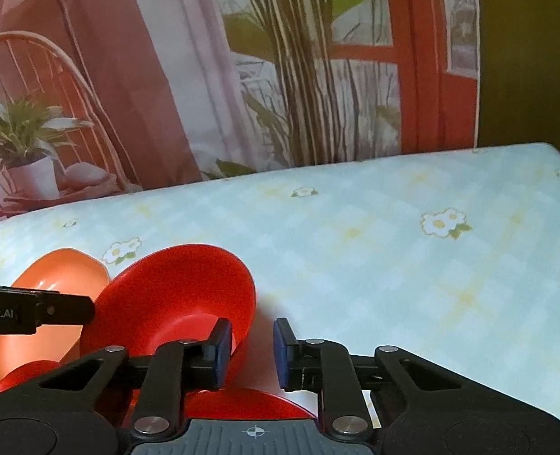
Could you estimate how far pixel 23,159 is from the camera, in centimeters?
It's about 49.0 centimeters away.
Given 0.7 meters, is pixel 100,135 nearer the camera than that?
yes
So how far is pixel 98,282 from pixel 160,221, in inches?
That's roughly 4.4 inches.
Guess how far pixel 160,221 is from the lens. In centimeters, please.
Maybe 35.8 centimeters.
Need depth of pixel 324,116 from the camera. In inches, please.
It's 16.2 inches away.
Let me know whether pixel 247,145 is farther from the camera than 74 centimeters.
no
